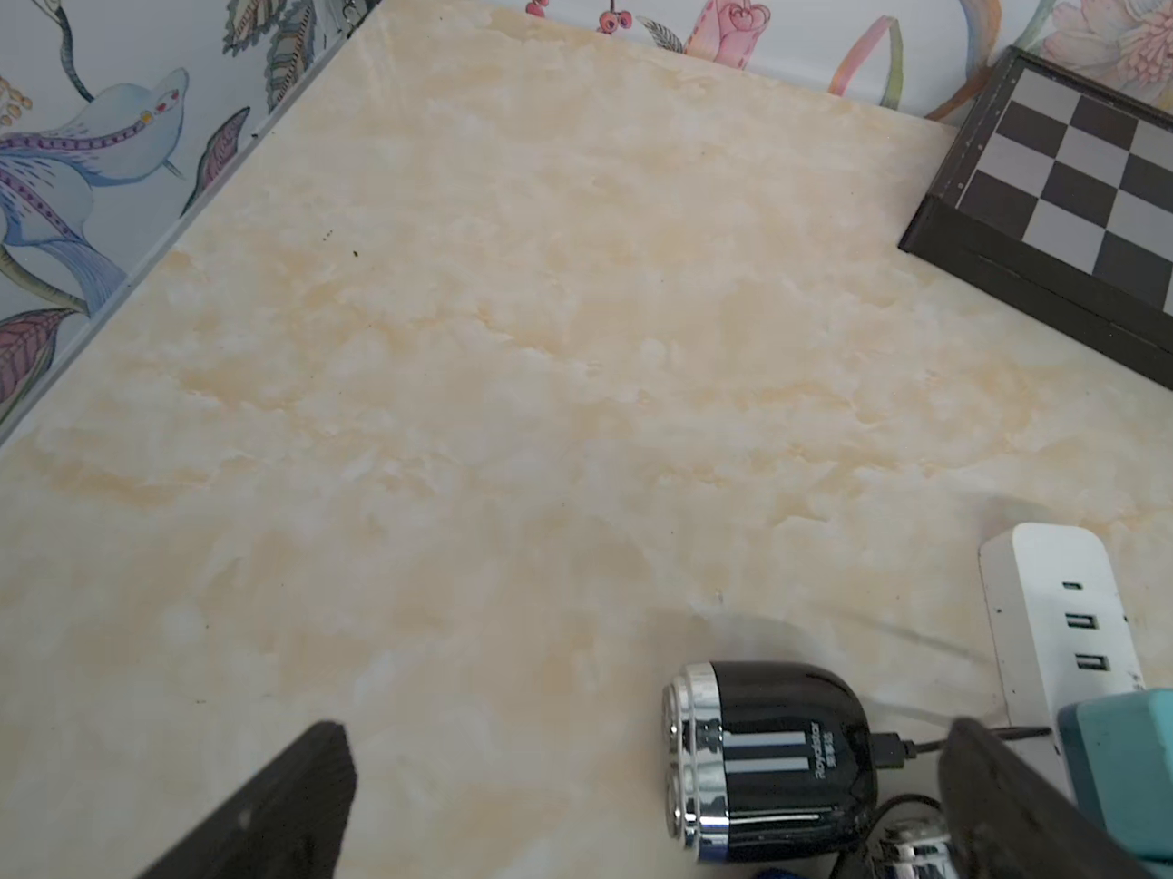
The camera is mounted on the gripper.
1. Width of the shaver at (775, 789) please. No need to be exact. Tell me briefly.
3 inches wide.
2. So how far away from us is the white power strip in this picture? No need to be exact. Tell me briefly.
Roughly 9 inches.
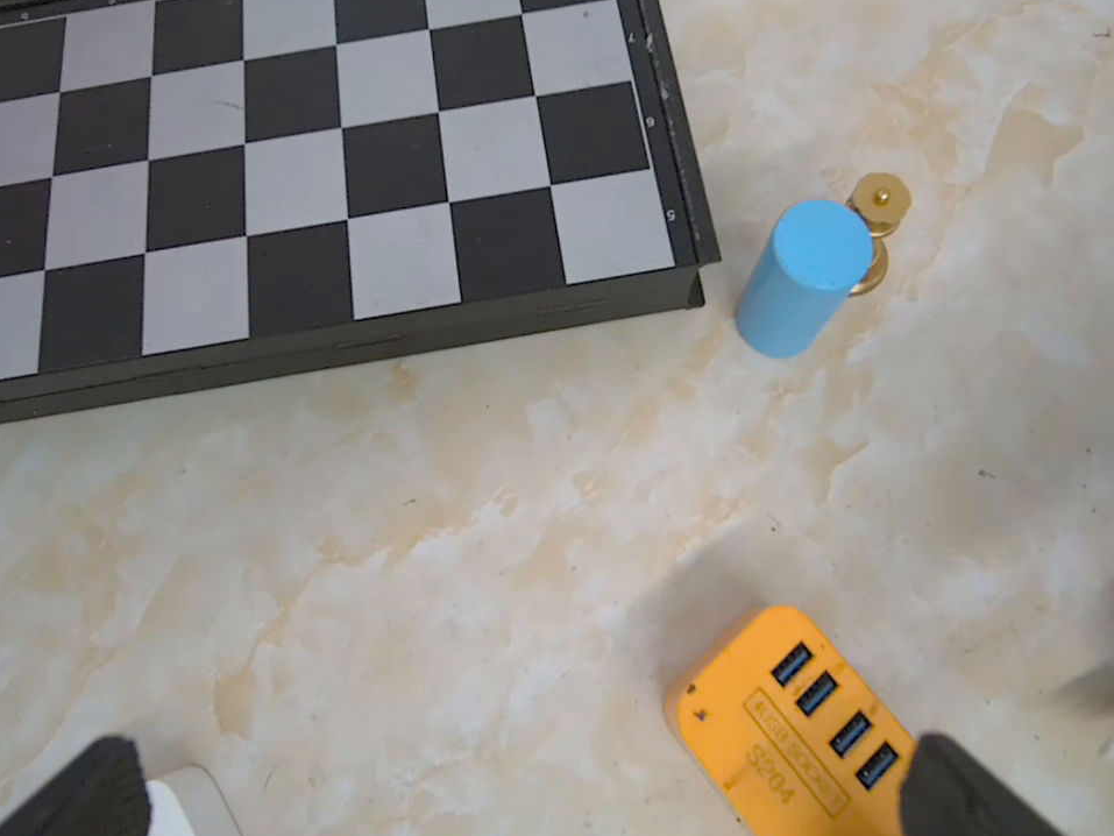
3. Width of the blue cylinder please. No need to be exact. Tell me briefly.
1 inch wide.
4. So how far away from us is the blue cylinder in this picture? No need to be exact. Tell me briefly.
Roughly 9 inches.
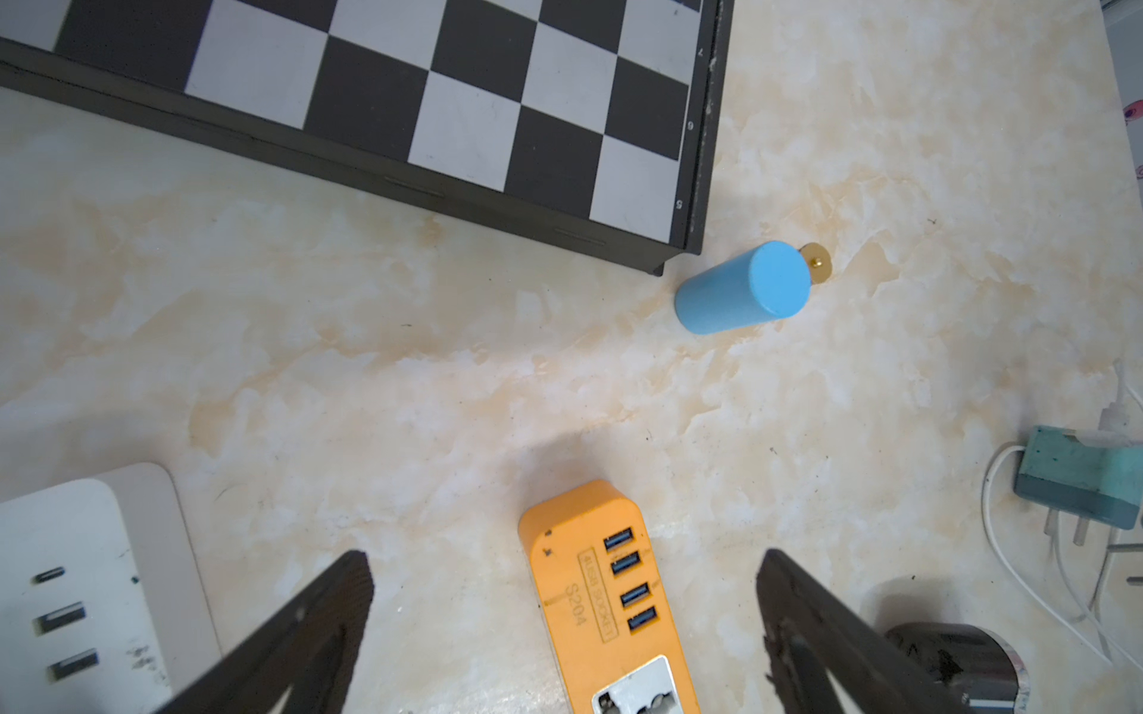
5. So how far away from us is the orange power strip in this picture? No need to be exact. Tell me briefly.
Roughly 6 inches.
